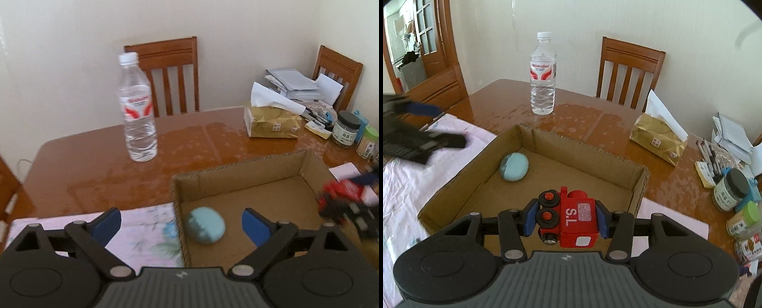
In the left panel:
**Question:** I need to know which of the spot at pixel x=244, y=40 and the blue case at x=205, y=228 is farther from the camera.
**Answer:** The spot at pixel x=244, y=40

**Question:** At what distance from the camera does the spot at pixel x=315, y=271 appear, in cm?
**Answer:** Approx. 5.1 cm

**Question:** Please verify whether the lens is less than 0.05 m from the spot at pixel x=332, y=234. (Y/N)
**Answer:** N

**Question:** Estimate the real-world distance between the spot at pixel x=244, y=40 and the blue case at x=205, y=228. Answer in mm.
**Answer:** Approx. 1168 mm

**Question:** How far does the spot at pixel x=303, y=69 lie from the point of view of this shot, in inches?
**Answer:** Approx. 49.8 in

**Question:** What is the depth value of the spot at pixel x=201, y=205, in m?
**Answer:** Approx. 0.325 m

